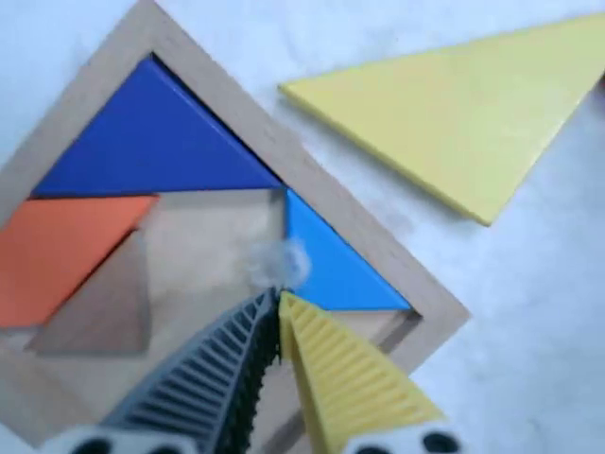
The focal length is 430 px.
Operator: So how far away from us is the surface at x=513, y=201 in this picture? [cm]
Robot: That's 12.4cm.
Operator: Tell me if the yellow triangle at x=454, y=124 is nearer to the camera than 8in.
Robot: Yep.
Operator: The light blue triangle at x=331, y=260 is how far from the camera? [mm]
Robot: Around 117mm.
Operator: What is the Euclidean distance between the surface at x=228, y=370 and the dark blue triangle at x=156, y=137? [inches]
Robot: Estimated: 2.4in.
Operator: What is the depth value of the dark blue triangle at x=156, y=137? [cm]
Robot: 11.1cm, roughly.
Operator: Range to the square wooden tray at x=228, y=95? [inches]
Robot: The square wooden tray at x=228, y=95 sits about 4.3in away.
